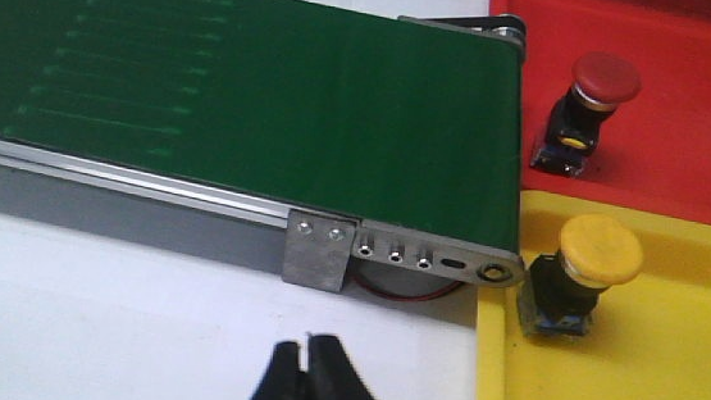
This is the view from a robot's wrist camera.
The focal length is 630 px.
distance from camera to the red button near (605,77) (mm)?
The red button near (605,77) sits about 361 millimetres away.
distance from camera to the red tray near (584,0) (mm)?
The red tray near (584,0) sits about 519 millimetres away.
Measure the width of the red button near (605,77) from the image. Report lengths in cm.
That'd be about 3.7 centimetres.
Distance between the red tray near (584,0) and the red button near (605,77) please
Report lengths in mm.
Close to 194 millimetres.
